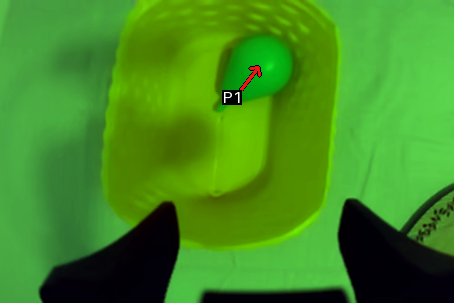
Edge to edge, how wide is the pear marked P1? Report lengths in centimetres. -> 7.2 centimeters.
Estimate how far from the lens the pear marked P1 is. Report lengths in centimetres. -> 29.1 centimeters.
